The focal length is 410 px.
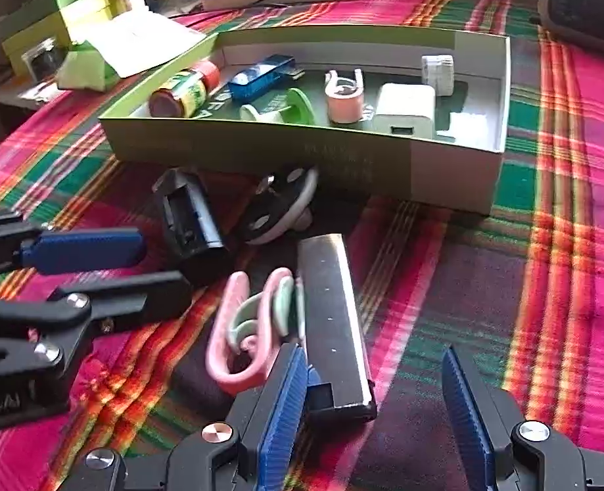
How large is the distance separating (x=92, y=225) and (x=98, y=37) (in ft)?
0.868

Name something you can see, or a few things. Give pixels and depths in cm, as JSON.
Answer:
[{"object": "metal bar", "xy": [334, 318], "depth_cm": 13.5}, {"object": "pink clip", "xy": [241, 330], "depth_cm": 13.8}]

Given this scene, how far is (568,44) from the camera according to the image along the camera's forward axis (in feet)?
0.984

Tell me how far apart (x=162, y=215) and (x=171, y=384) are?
76mm

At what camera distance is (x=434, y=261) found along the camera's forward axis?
158mm

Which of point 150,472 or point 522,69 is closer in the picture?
point 150,472

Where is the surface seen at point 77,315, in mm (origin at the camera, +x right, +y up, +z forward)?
(-68, -20, 107)

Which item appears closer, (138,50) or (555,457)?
(555,457)

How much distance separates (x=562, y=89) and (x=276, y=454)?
29.9 centimetres

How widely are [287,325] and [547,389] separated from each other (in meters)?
0.093

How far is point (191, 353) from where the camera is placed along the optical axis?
0.494ft

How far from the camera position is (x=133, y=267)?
0.623ft

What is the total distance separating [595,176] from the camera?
0.564 ft

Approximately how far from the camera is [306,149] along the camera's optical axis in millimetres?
184

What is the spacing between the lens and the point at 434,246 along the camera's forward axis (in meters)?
0.162

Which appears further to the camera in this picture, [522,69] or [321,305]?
[522,69]

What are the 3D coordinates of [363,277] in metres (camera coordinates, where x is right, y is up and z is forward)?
(0.025, -0.013, 0.160)

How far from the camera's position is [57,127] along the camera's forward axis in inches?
13.89
